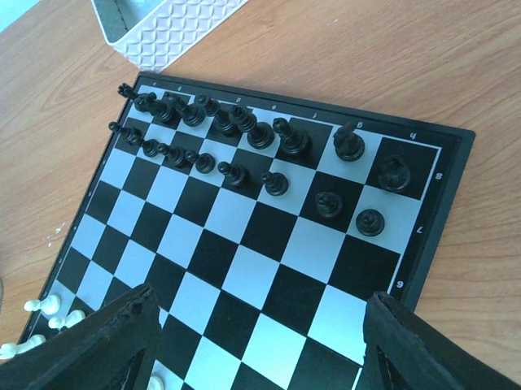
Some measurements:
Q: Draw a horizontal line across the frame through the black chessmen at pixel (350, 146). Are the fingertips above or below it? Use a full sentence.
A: The fingertips appear below the black chessmen at pixel (350, 146) in the frame.
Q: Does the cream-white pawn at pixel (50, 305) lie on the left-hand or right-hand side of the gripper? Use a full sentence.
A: To grasp the cream-white pawn at pixel (50, 305), the jaws have to slide left.
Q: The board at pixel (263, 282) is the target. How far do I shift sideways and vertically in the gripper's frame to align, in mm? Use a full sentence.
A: To center the board at pixel (263, 282) on the tool axis, the gripper moves 1mm left and 70mm down.
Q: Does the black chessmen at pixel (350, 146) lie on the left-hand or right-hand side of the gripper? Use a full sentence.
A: To grasp the black chessmen at pixel (350, 146), the jaws have to slide right.
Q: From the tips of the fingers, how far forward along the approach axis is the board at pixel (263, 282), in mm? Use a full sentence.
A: Only counting the approach direction, the board at pixel (263, 282) is forward of the fingertip plane by 82mm.
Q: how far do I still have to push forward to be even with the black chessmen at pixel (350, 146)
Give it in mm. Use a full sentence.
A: The forward offset of the black chessmen at pixel (350, 146) from the gripper's fingertips along the gripper's pointing direction is 106mm.
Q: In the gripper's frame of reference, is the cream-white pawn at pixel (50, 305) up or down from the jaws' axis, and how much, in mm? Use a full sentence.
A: In the tool frame, the vertical correction needed to align with the cream-white pawn at pixel (50, 305) is 133mm down.
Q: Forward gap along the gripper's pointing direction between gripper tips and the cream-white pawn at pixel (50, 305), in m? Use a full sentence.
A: In the pointing direction, the distance still to close between the jaws and the cream-white pawn at pixel (50, 305) is 0.119m.
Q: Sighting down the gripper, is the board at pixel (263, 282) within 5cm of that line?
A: No
